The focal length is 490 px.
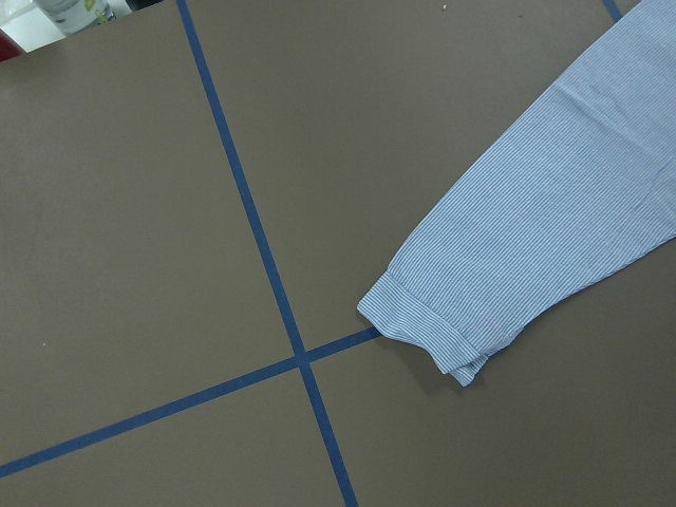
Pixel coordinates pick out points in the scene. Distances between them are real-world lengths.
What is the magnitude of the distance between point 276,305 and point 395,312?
0.107m

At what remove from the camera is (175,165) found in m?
0.479

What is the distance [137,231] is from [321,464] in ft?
0.888

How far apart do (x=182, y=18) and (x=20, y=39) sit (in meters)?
0.252

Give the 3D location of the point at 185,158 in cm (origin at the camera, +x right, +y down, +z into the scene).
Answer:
(-14.9, -9.5, 47.9)

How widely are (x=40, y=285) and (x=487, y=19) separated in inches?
19.82

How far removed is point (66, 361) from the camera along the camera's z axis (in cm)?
44.6

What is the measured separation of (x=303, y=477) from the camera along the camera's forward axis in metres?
0.412

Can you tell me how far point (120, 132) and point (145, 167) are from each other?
4.7 cm

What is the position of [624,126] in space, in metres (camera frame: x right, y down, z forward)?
(0.266, -0.121, 0.455)

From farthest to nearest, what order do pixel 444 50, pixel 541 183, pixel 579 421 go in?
pixel 444 50
pixel 541 183
pixel 579 421

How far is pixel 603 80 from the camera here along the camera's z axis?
18.34 inches

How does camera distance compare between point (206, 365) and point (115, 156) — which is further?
point (115, 156)

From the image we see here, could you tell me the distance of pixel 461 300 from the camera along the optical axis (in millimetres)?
427

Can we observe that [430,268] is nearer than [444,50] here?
Yes

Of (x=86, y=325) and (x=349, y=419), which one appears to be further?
(x=86, y=325)

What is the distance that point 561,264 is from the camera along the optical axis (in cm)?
43.2

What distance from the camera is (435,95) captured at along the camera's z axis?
475 mm

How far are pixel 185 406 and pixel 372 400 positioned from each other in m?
0.164

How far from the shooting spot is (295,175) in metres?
0.468

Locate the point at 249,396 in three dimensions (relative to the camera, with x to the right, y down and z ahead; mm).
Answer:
(-77, 122, 429)

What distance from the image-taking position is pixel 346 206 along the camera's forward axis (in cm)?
45.9

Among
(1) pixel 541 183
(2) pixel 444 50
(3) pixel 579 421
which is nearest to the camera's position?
(3) pixel 579 421
